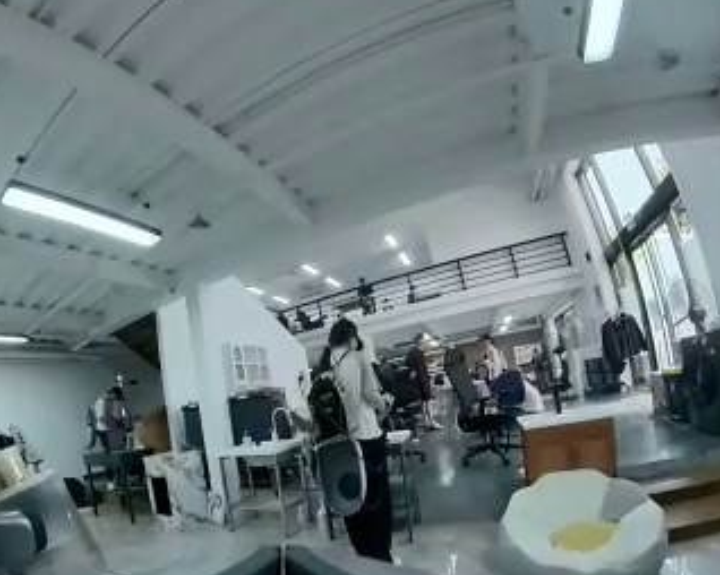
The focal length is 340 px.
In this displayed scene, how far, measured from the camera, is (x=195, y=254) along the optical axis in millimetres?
3501

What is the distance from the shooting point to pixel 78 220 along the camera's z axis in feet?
6.079

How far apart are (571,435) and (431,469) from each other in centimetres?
155.3

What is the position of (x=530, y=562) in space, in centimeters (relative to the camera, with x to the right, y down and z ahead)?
(93.0, 127.3, 131.7)

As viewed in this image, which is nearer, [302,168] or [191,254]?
[302,168]

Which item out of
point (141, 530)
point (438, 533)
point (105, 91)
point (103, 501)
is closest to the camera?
point (105, 91)

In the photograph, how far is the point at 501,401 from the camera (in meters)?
3.135

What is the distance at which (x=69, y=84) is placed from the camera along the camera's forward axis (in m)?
1.340

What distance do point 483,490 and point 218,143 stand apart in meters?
3.125

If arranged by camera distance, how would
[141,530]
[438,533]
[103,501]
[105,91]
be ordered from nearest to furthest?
[105,91]
[438,533]
[141,530]
[103,501]

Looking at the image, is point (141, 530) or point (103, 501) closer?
point (141, 530)

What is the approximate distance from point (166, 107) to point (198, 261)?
226.3 cm

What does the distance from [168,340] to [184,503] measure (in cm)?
207.2

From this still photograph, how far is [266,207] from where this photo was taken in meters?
3.098

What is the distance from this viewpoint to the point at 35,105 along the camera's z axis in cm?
132.1

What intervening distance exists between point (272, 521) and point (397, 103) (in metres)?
3.667

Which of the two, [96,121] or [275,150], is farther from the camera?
[275,150]

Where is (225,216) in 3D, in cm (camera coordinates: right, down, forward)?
(-119.5, -69.1, 301.6)

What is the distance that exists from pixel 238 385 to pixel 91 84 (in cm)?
367.2

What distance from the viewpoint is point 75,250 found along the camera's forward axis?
2.633 meters

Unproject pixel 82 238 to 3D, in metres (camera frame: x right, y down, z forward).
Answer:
(-2.453, -0.580, 2.537)

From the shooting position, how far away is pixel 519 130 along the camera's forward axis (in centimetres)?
267.4

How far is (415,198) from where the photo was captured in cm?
300.5
